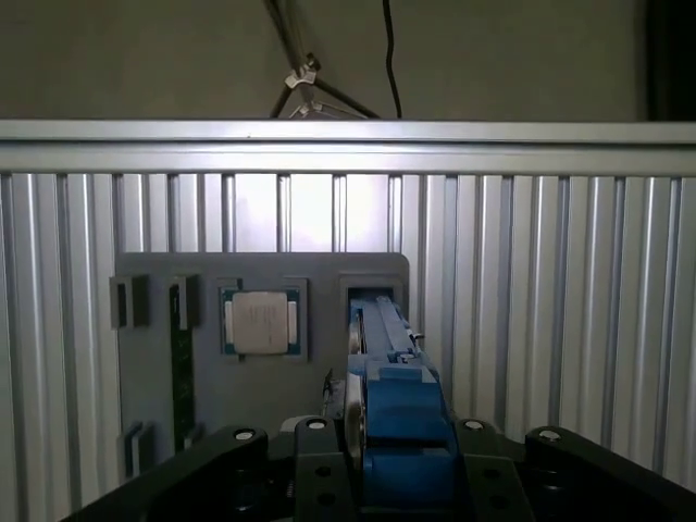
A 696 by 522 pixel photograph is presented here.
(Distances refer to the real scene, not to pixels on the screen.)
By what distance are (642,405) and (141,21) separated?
129.1 centimetres

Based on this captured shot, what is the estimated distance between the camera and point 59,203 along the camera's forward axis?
1.017 feet

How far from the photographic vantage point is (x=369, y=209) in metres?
0.307

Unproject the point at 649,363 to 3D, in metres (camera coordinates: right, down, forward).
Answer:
(0.222, 0.071, 0.313)

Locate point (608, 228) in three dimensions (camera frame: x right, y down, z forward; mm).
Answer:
(188, -28, 308)

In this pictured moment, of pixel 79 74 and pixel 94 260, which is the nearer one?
pixel 94 260

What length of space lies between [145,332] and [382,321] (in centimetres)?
19.6

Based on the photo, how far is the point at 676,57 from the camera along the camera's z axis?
3.329ft

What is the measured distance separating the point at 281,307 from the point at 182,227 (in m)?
0.094

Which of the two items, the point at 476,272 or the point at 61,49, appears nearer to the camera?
the point at 476,272

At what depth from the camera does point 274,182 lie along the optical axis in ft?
1.004

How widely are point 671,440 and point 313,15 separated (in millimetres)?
1117

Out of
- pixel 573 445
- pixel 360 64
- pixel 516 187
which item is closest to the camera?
pixel 573 445

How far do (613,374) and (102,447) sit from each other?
0.383 m

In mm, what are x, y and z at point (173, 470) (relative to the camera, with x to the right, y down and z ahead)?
(-37, 44, 92)

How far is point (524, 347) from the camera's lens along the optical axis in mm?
312

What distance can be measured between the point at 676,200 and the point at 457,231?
0.534 ft

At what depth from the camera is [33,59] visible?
109.9 centimetres

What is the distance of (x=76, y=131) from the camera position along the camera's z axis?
11.94 inches

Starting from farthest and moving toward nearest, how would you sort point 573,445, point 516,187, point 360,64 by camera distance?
point 360,64
point 516,187
point 573,445

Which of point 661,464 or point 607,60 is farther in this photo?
point 607,60

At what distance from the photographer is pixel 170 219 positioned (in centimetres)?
31.0

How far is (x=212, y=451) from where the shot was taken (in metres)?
0.099
